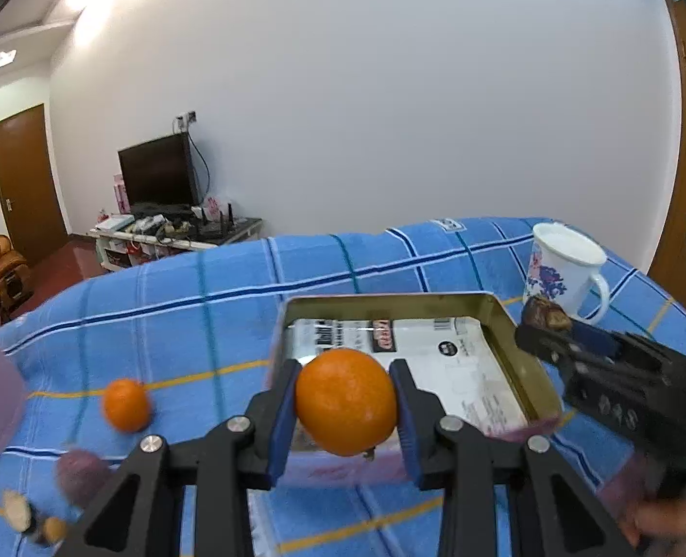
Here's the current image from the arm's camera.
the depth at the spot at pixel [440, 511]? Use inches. 5.4 in.
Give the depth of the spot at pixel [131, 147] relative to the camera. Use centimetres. 144.2 cm.
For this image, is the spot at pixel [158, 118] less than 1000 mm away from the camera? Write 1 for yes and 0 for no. 0
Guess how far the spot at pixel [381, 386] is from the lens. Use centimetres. 9.5 cm.
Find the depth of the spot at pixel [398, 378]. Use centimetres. 10.0 cm.
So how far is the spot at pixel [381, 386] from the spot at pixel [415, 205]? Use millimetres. 1231 mm.
